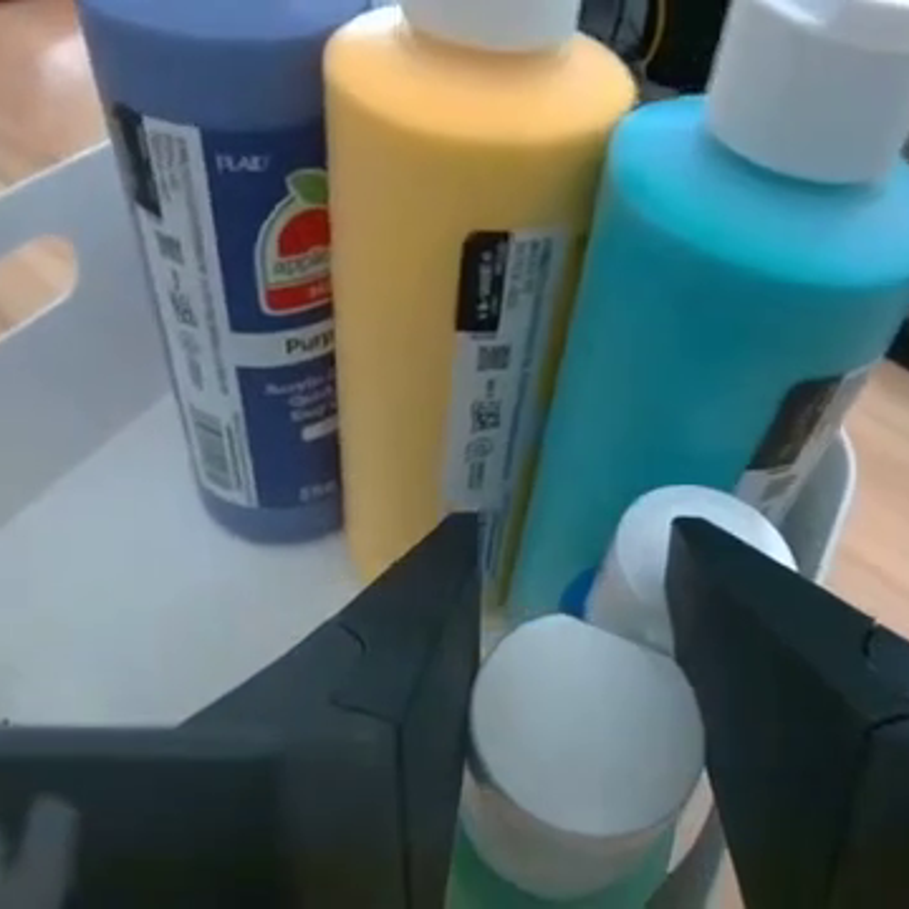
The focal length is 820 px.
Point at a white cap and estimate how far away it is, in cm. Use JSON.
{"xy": [829, 64], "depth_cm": 9.0}
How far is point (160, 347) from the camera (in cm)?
24.6
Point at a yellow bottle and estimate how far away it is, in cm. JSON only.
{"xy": [481, 99], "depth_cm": 11.3}
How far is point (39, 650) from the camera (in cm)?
19.9
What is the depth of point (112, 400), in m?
0.238
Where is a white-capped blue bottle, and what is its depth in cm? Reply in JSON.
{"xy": [773, 223], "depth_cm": 10.0}
